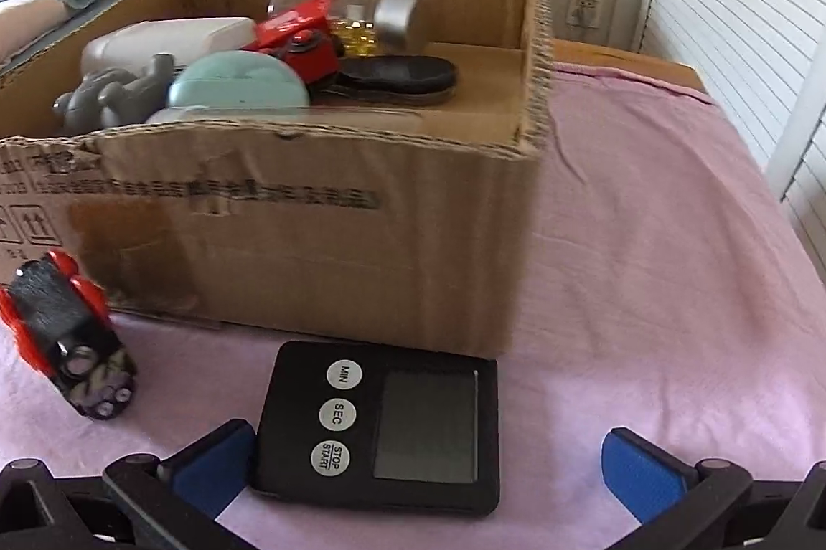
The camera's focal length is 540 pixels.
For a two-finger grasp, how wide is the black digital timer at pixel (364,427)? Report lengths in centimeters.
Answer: Around 6.7 centimeters across.
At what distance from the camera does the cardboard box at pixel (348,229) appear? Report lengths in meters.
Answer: About 0.130 meters from the camera.
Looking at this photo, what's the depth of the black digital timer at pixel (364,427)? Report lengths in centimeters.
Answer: Roughly 14.5 centimeters.
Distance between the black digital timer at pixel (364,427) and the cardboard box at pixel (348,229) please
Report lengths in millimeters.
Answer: That's roughly 55 millimeters.
